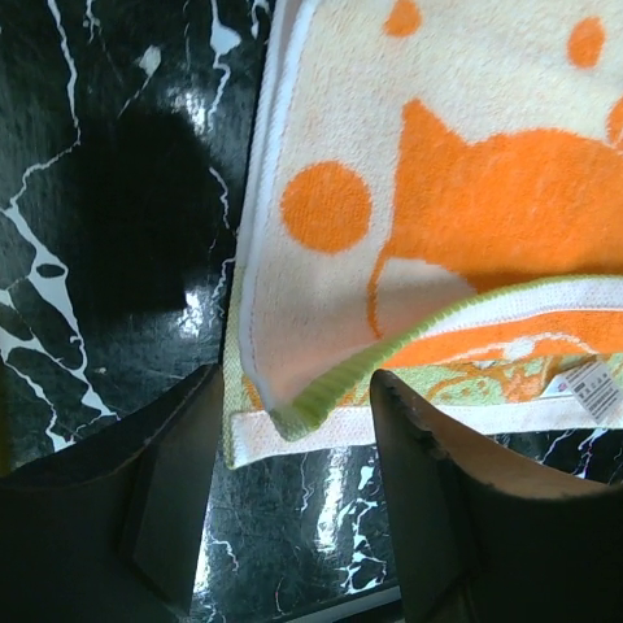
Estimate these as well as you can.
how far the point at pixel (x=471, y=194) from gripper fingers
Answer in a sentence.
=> The point at pixel (x=471, y=194) lies roughly 9.5 cm from the fingertips.
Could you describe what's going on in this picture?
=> Two dark gripper fingers are reaching toward a corner of soft terry cloth with orange shapes on a cream background. The cloth is folded over, showing a green edge and a small white label. It rests on a shiny black surface with white marble-like veins.
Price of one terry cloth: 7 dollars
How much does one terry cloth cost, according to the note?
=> One terry cloth costs 7 dollars.
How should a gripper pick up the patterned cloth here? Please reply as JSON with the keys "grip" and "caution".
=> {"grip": "pinch the folded corner gently between both fingers", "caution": "lift slowly so the layers don't slip apart, and avoid pulling on the label"}
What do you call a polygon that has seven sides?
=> A heptagon
